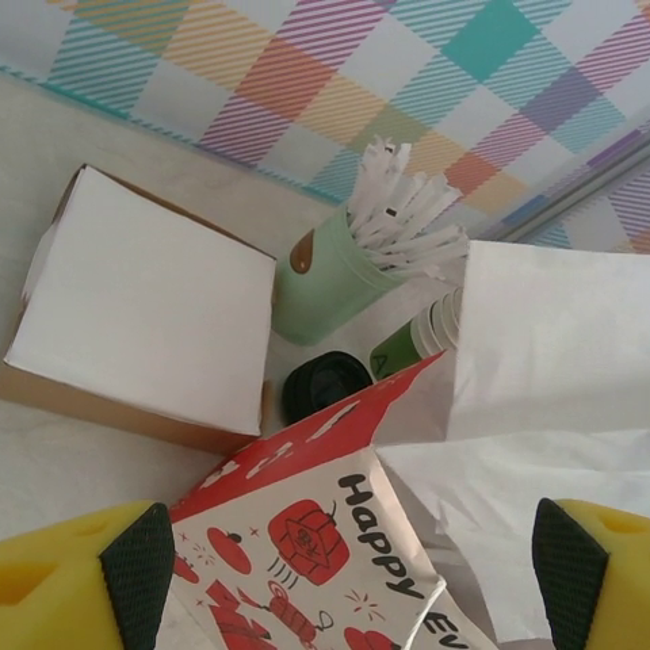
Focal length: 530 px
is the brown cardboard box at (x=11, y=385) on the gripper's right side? Nope
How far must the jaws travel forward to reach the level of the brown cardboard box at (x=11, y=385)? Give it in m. Approximately 0.250 m
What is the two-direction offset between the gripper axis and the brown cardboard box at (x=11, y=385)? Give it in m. Left 0.239 m / down 0.129 m
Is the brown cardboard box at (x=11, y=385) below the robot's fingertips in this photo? Nope
